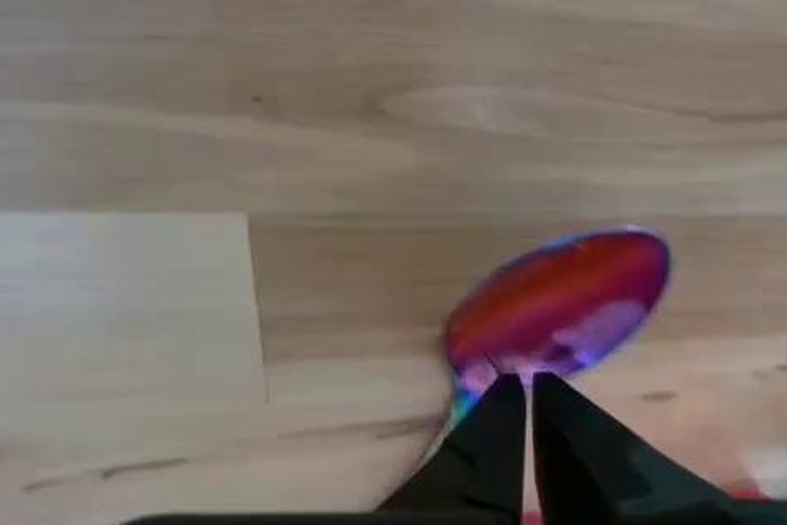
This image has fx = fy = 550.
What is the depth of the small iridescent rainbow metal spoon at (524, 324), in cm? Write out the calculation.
True size: about 5.5 cm
Endpoints: (446, 359), (669, 261)
Size in pixels = sqrt((669 - 446)^2 + (359 - 261)^2) = 244 px
Distance from the camera = focal length * true size / size in pixels = 550 * 5.5 / 244 = 12.4 cm
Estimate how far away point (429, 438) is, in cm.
13.5
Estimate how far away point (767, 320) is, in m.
0.142
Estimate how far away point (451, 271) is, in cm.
11.4
